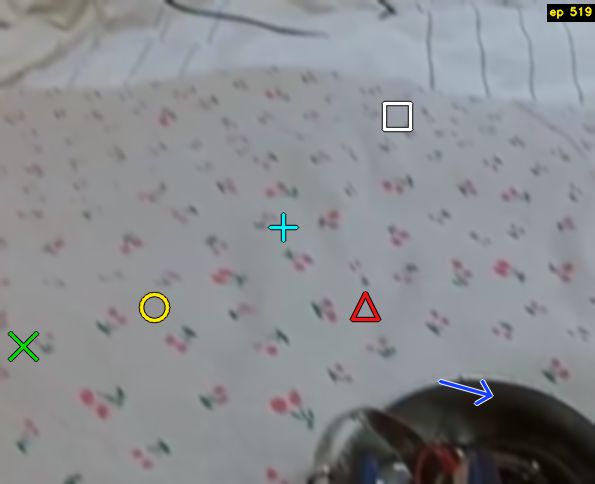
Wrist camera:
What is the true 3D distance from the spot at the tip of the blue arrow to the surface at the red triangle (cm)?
9.3 cm
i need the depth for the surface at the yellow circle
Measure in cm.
23.0 cm
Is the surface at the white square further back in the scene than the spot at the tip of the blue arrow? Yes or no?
yes
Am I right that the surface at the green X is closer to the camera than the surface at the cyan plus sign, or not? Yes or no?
yes
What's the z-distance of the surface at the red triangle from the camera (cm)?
24.8 cm
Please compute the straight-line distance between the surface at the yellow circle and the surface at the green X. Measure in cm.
6.3 cm
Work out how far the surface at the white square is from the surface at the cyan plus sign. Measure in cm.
16.5 cm
